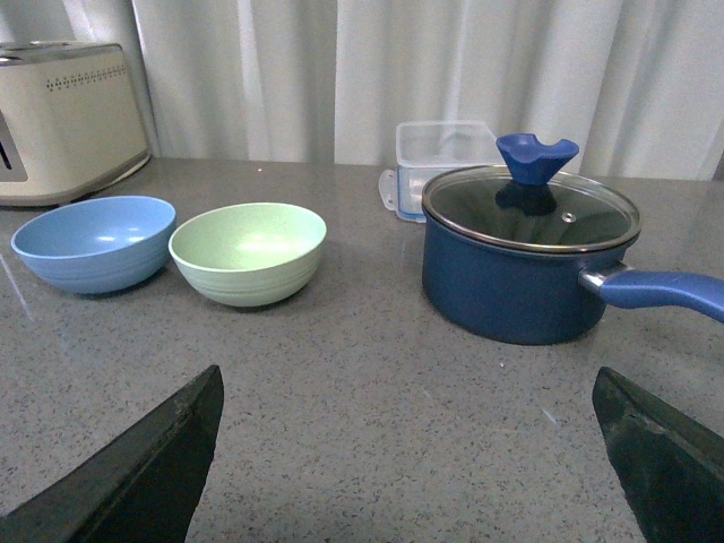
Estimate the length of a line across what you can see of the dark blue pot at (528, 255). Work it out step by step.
Real span ≈ 14.8 cm
Edge pixels: (565, 141), (576, 336)
Span in pixels = sqrt((576 - 565)^2 + (336 - 141)^2) = 195 px
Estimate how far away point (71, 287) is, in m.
0.377
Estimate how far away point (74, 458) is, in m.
0.261
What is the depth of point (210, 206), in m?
0.592
